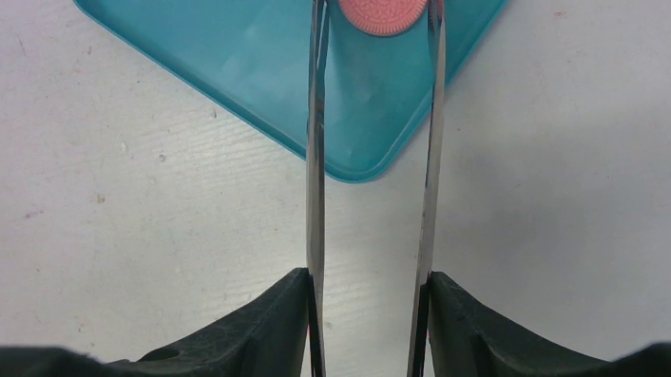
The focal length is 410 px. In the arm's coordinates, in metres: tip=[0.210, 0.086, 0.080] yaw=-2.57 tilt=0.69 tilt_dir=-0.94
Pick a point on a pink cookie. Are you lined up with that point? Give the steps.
Pink cookie: at (376, 21)
Spot straight below the gripper: (375, 234)
Error right in the image ≈ 0.001 m
Error up in the image ≈ 0.107 m
Image right, in the arm's axes = (cos(yaw), sin(yaw)) = (cos(-2.57), sin(-2.57)) = (-0.841, -0.541)
Image up, in the arm's axes = (-sin(yaw), cos(yaw)) = (0.541, -0.841)
Move = error right * image right + error up * image up = 0.001 * (-0.841, -0.541) + 0.107 * (0.541, -0.841) = (0.057, -0.091) m
Goal = tip + move = (0.210, 0.086) + (0.057, -0.091) = (0.267, -0.005) m
Length of the move = sqrt(0.057^2 + (-0.091)^2) = 0.107 m
Lined up (within 0.02 m)? 0.107 >= 0.02, so no
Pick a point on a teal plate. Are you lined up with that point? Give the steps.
Teal plate: at (228, 43)
Spot straight below the gripper: (375, 234)
Error right in the image ≈ -0.074 m
Error up in the image ≈ 0.099 m
Image right, in the arm's axes = (cos(yaw), sin(yaw)) = (cos(-2.57), sin(-2.57)) = (-0.841, -0.541)
Image up, in the arm's axes = (-sin(yaw), cos(yaw)) = (0.541, -0.841)
Move = error right * image right + error up * image up = -0.074 * (-0.841, -0.541) + 0.099 * (0.541, -0.841) = (0.116, -0.043) m
Goal = tip + move = (0.210, 0.086) + (0.116, -0.043) = (0.326, 0.043) m
Length of the move = sqrt(0.116^2 + (-0.043)^2) = 0.124 m
Lined up (within 0.02 m)? 0.124 >= 0.02, so no
